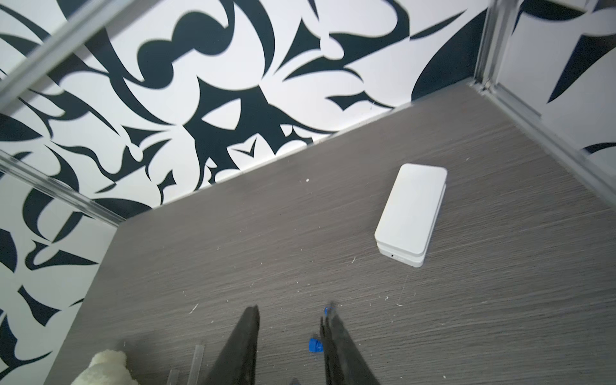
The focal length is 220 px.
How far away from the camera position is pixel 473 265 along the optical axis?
301 millimetres

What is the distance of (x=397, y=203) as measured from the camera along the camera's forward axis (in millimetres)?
338

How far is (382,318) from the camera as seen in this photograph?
312 millimetres

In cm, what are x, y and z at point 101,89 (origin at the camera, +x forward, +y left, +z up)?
(48.5, 44.1, 22.2)

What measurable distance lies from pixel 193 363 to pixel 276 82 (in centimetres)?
55.7

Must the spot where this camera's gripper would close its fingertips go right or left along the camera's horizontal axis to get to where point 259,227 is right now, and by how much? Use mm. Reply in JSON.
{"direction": "left", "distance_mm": 92}

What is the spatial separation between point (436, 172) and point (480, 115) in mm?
215

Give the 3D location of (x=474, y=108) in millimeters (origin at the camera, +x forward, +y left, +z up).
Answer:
(447, -368, 167)

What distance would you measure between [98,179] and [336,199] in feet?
2.421

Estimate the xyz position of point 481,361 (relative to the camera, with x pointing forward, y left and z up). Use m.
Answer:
(0.250, -0.215, -0.181)

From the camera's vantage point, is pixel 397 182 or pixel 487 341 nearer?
pixel 487 341

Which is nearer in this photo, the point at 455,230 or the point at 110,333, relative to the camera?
the point at 455,230

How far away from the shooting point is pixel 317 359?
31.8 centimetres

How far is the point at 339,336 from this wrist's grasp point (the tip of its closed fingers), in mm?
26

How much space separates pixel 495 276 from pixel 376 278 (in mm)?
151

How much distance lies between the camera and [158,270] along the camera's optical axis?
1.914ft

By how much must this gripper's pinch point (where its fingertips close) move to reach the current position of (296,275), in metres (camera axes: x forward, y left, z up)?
(0.309, 0.002, -0.091)

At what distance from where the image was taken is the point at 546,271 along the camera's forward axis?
10.55 inches

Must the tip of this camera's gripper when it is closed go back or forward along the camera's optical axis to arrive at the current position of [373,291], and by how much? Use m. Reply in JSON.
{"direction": "forward", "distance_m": 0.241}

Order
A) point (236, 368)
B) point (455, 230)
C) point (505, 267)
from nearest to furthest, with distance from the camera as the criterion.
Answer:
point (236, 368), point (505, 267), point (455, 230)

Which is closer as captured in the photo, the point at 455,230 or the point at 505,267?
the point at 505,267

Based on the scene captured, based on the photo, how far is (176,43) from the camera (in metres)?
0.433

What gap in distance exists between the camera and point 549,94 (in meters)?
0.380

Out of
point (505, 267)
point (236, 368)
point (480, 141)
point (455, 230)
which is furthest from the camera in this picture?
point (480, 141)

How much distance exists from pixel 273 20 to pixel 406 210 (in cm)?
40.5

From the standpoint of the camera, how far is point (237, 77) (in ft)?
1.594

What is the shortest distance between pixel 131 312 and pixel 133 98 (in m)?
0.486
